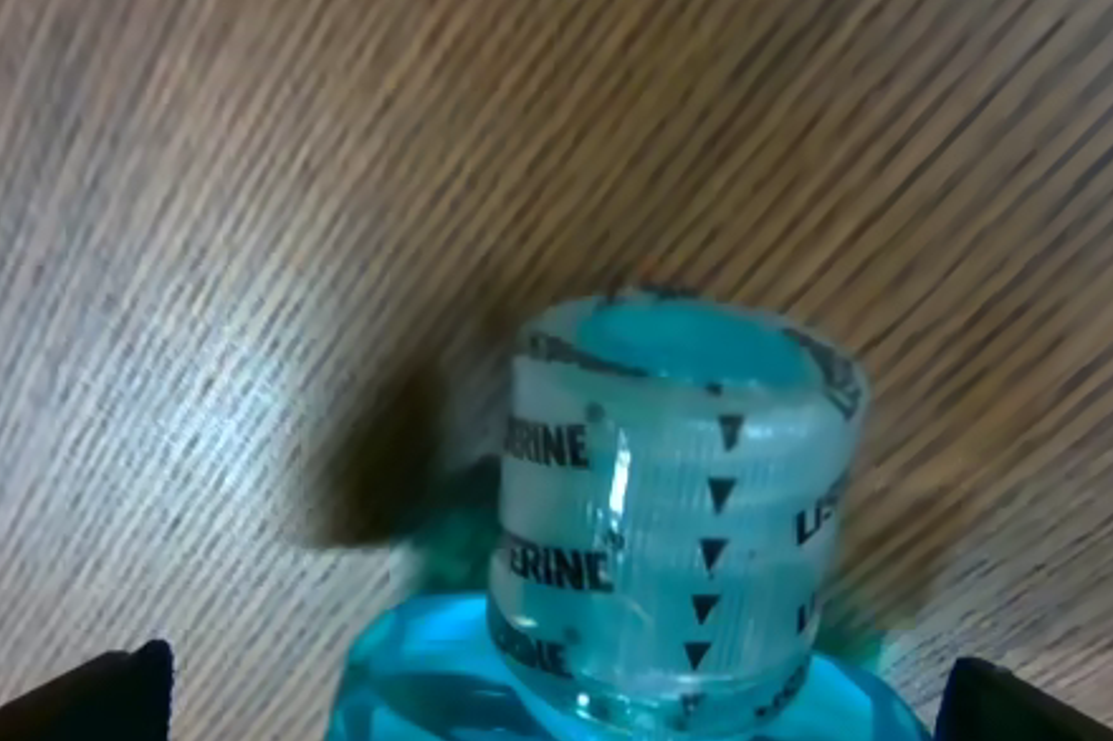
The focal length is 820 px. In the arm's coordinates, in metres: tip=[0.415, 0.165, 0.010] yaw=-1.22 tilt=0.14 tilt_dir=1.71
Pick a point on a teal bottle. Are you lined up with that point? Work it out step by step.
Teal bottle: at (598, 704)
Where the gripper would land: (541, 696)
Offset right in the image ~ 0.007 m
Offset up in the image ~ 0.009 m
Image right, in the arm's axes = (cos(yaw), sin(yaw)) = (cos(-1.22), sin(-1.22)) = (0.344, -0.939)
Image up, in the arm's axes = (-sin(yaw), cos(yaw)) = (0.939, 0.344)
Move = offset right * image right + offset up * image up = 0.007 * (0.344, -0.939) + 0.009 * (0.939, 0.344) = (0.011, -0.003) m
Goal = tip + move = (0.415, 0.165) + (0.011, -0.003) = (0.426, 0.162) m
Length of the move = sqrt(0.011**2 + (-0.003)**2) = 0.011 m
Lined up (within 0.02 m)? 0.011 < 0.02, so yes
